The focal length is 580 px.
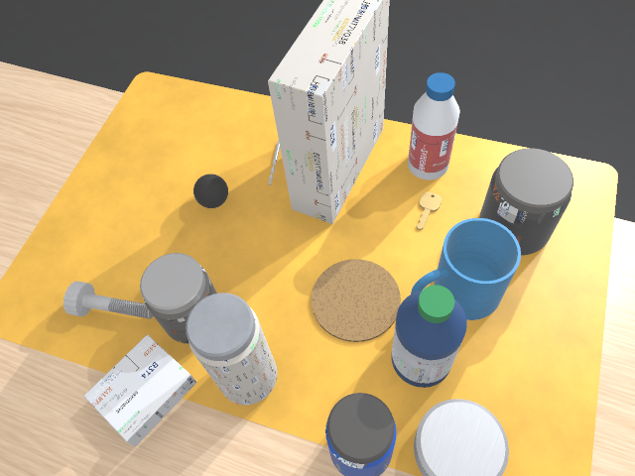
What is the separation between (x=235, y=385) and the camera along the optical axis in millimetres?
537

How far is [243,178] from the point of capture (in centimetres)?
75.4

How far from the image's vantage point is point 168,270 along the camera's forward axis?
58.3 centimetres

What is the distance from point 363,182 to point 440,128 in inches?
5.09

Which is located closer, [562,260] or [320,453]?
[320,453]

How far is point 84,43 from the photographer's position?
2097 mm

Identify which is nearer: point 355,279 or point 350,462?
point 350,462

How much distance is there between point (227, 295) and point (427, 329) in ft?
0.577

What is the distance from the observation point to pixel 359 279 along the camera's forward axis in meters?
0.664

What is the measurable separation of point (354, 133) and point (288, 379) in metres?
0.283

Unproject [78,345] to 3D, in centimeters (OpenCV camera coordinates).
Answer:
(-26.8, 12.1, 64.9)

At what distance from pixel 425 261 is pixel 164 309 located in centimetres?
30.0

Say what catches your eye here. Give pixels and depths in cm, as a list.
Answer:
- key [428,206]: 70.8 cm
- bottle [428,336]: 50.6 cm
- bolt [88,299]: 64.8 cm

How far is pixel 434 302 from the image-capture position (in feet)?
1.608

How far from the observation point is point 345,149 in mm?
648

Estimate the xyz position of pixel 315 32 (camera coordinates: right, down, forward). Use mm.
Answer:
(-2, -201, 566)

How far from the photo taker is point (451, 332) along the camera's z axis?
0.507 m
